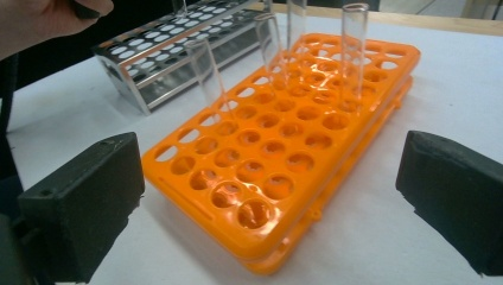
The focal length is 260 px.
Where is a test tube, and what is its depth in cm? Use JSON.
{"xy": [350, 63], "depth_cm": 17.3}
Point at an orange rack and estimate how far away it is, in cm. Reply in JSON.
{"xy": [250, 170], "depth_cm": 17.2}
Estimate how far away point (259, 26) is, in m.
0.171
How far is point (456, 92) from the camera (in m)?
0.256
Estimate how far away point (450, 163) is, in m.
0.068
